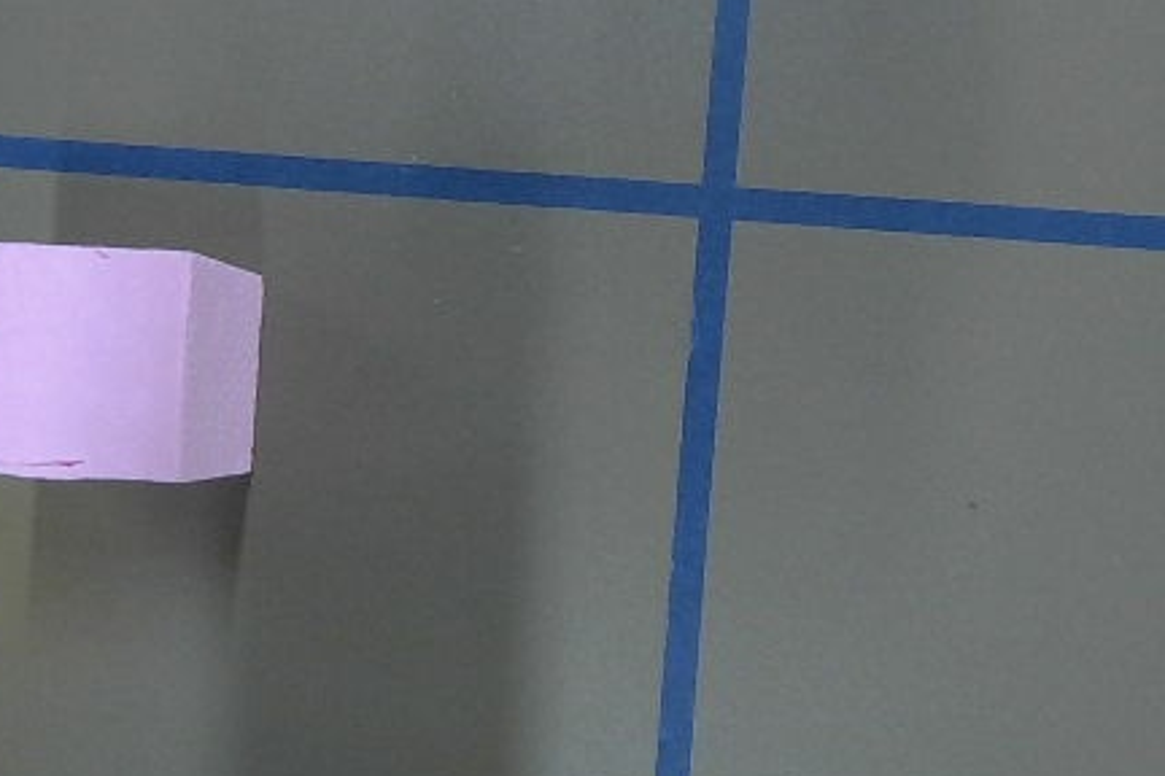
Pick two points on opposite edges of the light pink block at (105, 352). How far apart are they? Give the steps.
Real span ≈ 6.0 cm
Opposite edges: (97, 480), (112, 249)
Span in the image = sqrt((112 - 97)^2 + (480 - 249)^2) = 231 px
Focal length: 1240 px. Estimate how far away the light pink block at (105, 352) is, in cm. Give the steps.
Depth = focal length * real span / span in the image = 1240 * 6.0 / 231 = 32.2 cm
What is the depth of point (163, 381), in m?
0.320
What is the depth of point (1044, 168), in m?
0.372
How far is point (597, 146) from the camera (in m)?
0.379
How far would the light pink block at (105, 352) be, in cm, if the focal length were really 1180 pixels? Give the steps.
Depth = focal length * real span / span in the image = 1180 * 6.0 / 231 = 30.6 cm
